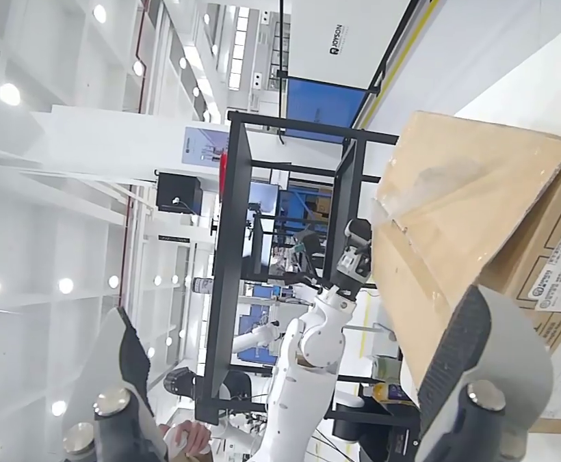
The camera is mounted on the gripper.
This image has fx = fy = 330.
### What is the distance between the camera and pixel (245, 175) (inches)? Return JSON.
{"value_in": 43.9}

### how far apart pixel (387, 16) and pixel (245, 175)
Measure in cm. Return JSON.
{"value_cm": 248.8}

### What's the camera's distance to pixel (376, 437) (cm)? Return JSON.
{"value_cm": 126.4}

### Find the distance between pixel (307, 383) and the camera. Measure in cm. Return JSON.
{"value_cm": 53.5}

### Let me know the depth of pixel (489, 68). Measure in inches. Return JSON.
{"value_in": 65.0}

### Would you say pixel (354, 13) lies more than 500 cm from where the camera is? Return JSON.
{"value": false}

